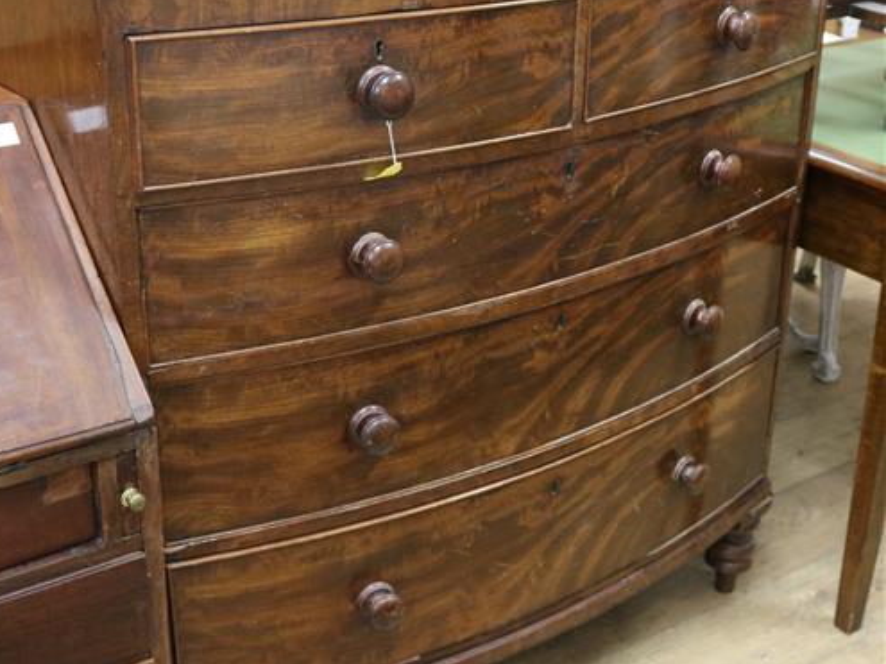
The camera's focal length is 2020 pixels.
1. Please tell me how long the long drawer at (448, 229) is. A rough figure will do. Tell me briefly.
0.9 m, roughly.
2. What is the depth value of the long drawer at (448, 229)? A rough figure will do. Tell me briefly.
Roughly 2.6 m from the viewpoint.
3. If I drew a straight line from the turned bun foot at (734, 550) to the long drawer at (448, 229), how long would it be? A rough figure will do. Tell me briefly.
Around 1.0 m, point to point.
4. What depth would a depth sensor at the camera report for the turned bun foot at (734, 550)? A rough figure will do. Answer in a sentence.
The turned bun foot at (734, 550) sits about 3.4 m away.
